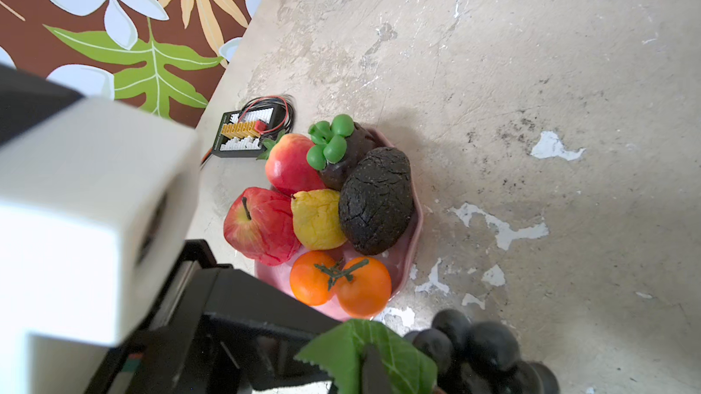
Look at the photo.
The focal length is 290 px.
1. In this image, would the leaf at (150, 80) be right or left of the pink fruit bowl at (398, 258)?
left
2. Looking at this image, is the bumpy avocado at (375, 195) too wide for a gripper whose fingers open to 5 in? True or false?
false
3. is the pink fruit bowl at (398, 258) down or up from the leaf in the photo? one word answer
down
